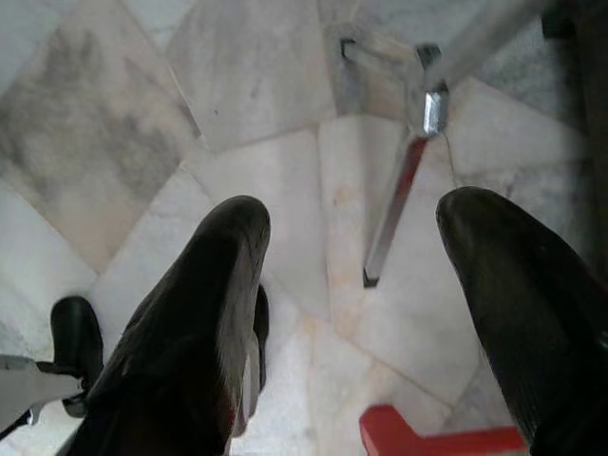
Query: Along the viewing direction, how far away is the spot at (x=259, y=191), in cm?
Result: about 65.3 cm
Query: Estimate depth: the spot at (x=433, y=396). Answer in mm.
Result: about 656 mm
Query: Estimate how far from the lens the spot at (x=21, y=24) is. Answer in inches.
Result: about 25.2 in
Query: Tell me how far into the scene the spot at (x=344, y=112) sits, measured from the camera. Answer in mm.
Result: about 661 mm
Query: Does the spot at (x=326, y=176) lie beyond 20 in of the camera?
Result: yes
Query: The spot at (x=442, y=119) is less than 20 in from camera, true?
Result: yes
